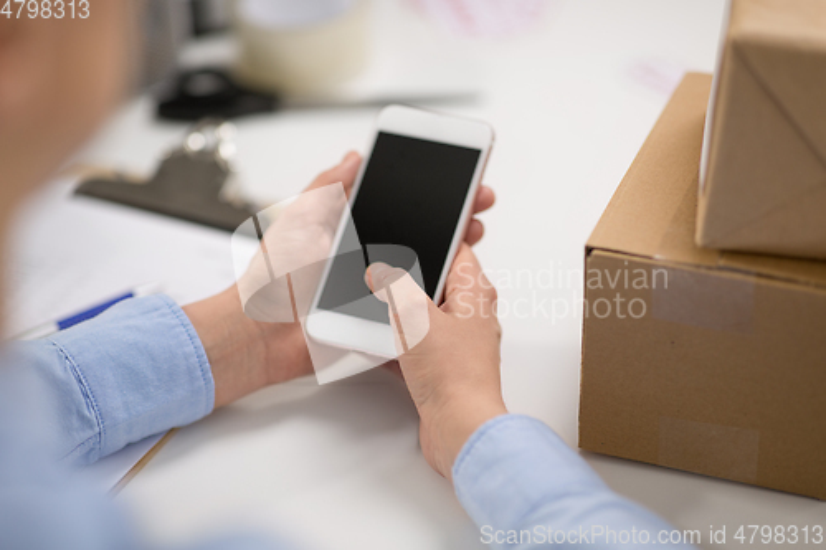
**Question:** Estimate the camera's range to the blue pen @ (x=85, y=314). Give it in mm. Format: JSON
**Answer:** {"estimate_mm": 637}

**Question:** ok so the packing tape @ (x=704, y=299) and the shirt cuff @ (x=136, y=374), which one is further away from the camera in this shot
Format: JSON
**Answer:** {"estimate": "shirt cuff"}

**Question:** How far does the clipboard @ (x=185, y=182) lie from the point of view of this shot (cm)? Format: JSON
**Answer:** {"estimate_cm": 76.6}

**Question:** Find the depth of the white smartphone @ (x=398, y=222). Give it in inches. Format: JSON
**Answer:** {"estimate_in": 24.2}

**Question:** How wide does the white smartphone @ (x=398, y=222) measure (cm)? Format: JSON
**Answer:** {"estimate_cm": 6.6}

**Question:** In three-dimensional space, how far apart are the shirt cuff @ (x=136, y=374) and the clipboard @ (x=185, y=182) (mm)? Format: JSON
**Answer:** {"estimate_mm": 227}

